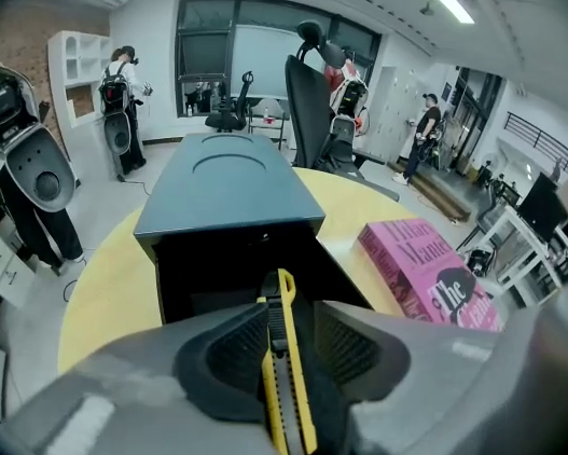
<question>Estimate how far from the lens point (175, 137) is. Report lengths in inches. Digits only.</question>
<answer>92.9</answer>
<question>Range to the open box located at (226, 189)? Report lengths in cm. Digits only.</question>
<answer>13.3</answer>
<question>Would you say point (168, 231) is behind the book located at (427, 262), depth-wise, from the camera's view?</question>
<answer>No.</answer>
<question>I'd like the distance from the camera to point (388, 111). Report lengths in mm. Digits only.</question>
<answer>2134</answer>
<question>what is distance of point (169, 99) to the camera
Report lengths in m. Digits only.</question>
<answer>1.911</answer>
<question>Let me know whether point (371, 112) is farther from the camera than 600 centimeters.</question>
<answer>No.</answer>
